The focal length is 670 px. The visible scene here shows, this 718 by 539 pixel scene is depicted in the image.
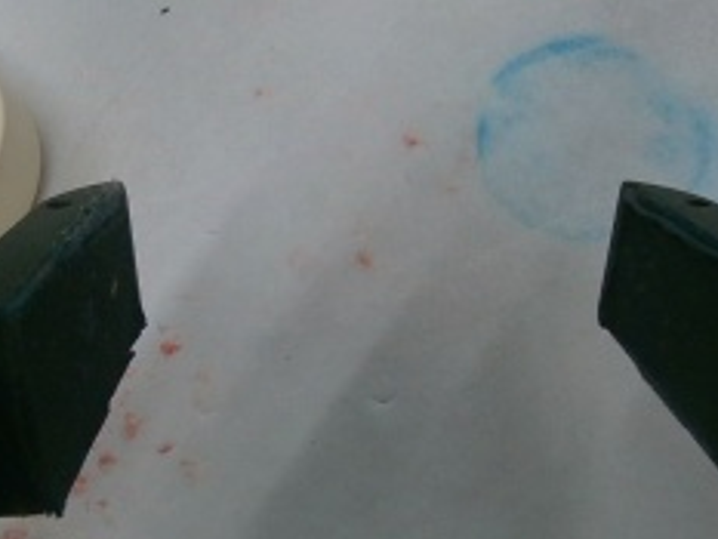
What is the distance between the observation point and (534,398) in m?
0.122

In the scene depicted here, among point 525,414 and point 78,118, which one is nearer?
point 525,414

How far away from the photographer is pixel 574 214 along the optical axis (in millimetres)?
134

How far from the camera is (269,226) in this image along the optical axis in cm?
14.8

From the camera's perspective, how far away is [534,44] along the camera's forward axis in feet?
0.494

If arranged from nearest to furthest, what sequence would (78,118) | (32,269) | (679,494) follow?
(32,269) < (679,494) < (78,118)

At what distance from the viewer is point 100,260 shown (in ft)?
0.310

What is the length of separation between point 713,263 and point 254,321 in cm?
8.8

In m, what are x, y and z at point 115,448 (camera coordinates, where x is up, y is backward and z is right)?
(-0.037, -0.136, -0.050)

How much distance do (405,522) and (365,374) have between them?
28 millimetres

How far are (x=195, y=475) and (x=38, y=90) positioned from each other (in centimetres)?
11.7

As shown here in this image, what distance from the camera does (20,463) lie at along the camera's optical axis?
75 millimetres

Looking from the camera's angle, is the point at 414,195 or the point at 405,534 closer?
the point at 405,534

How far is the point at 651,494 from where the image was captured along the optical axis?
0.113 metres

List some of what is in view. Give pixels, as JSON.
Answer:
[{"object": "faint blue ring", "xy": [590, 133]}]

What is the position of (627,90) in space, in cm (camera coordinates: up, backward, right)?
(3.7, -14.1, 5.6)

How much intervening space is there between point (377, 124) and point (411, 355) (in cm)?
5.4

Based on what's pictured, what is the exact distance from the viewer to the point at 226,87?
0.544 ft
